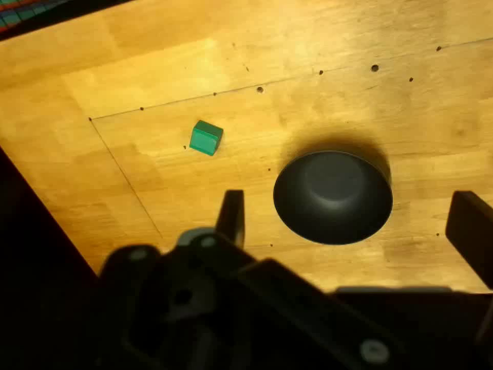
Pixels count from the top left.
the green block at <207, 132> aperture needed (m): 0.04
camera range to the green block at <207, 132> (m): 0.59
